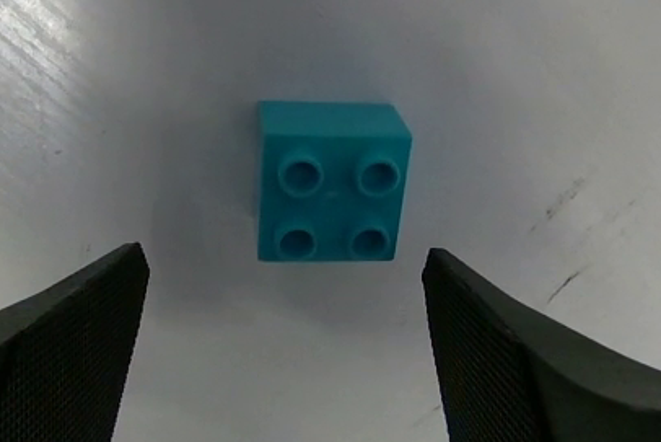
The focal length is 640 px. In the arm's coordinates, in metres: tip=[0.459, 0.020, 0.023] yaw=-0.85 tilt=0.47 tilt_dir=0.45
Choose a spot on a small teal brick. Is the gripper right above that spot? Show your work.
Small teal brick: at (332, 159)
Spot straight below the gripper: (281, 256)
Offset right in the picture ~ 0.010 m
Offset up in the picture ~ 0.028 m
Picture right, in the arm's axes = (cos(yaw), sin(yaw)) = (cos(-0.85), sin(-0.85)) = (0.660, -0.751)
Picture up, in the arm's axes = (-sin(yaw), cos(yaw)) = (0.751, 0.660)
Move = offset right * picture right + offset up * picture up = 0.010 * (0.660, -0.751) + 0.028 * (0.751, 0.660) = (0.028, 0.011) m
New position = tip + move = (0.459, 0.020) + (0.028, 0.011) = (0.487, 0.031) m
Distance to move = sqrt(0.028**2 + 0.011**2) = 0.030 m
Lined up (within 0.02 m)? 0.030 >= 0.02, so no
